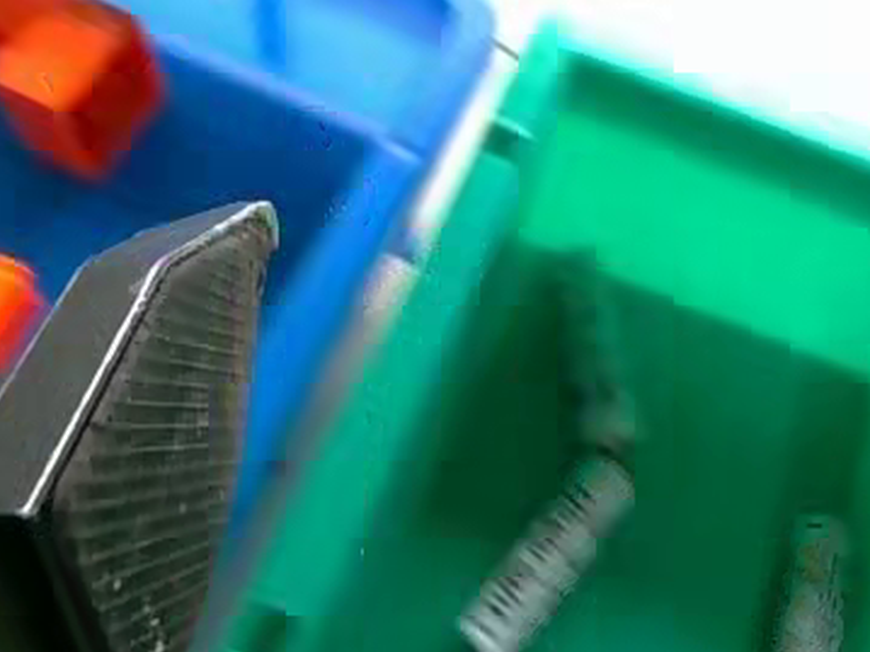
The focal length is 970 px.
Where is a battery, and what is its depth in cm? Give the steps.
Pixel: (522, 595)
Edge pixels: (478, 650), (622, 467)
Size in pixels = √((622 − 478)² + (650 − 467)²) = 233 px
True size ≈ 4.7 cm
Distance from the camera = focal length × true size / size in pixels = 970 × 4.7 / 233 = 19.6 cm
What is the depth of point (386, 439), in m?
0.15
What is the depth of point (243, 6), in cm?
23.2
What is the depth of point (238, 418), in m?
0.09
